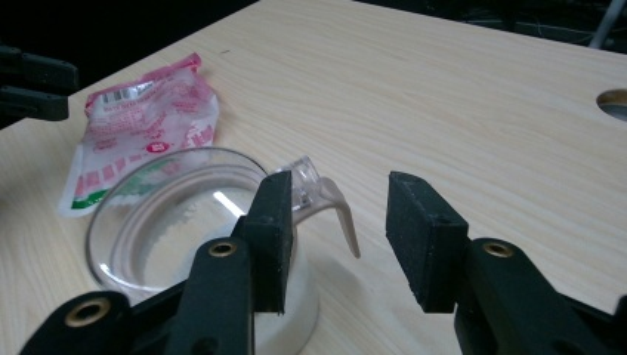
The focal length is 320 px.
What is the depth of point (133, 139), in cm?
29.5
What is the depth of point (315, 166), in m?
0.284
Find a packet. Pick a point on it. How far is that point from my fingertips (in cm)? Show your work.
Where the fingertips would meet: pixel (338, 196), depth ≈ 11.2 cm
Packet: pixel (153, 114), depth ≈ 32.8 cm
Ahead = object depth − fingertip depth = 32.8 − 11.2 = 21.6 cm
Right of the fingertips ≈ -17.3 cm
Down from the fingertips ≈ -7.1 cm
Straight-line distance = √(ahead² + right² + down²) = √(21.6² + (-17.3)² + (-7.1)²) = 28.6 cm
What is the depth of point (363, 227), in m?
0.236
